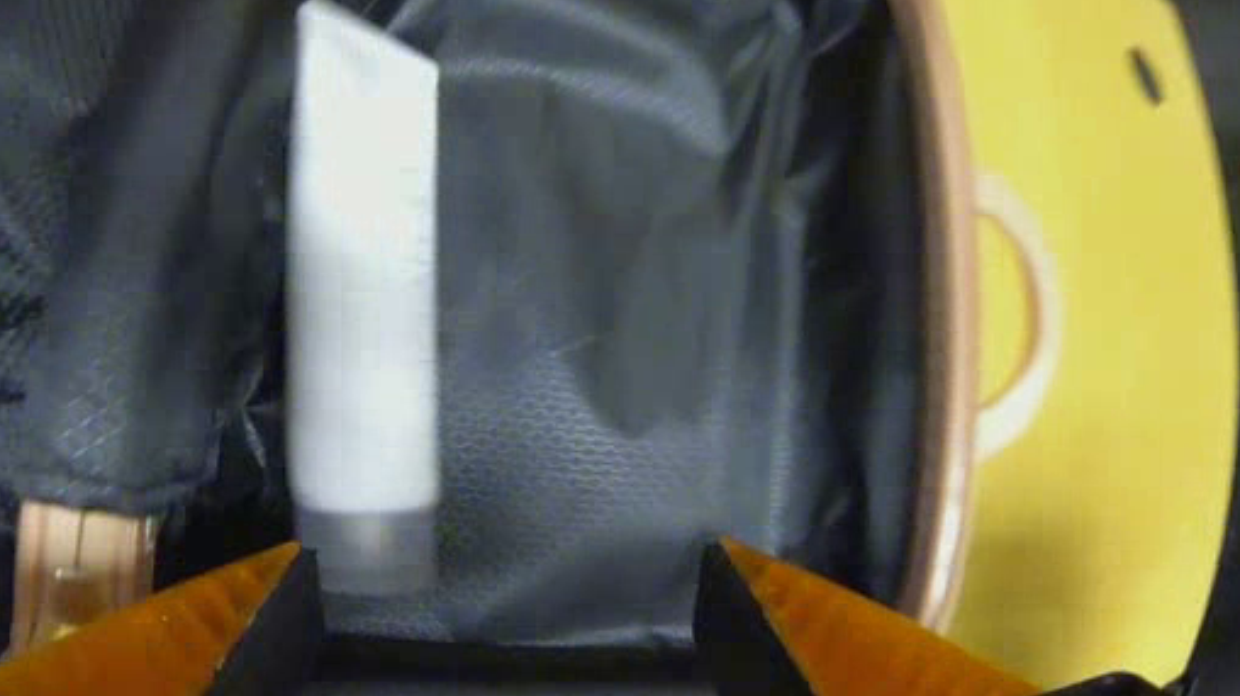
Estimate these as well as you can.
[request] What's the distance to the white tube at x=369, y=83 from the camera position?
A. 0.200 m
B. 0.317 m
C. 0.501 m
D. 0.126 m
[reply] A. 0.200 m
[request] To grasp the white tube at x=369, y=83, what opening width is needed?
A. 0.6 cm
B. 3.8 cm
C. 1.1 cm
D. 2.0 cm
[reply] B. 3.8 cm
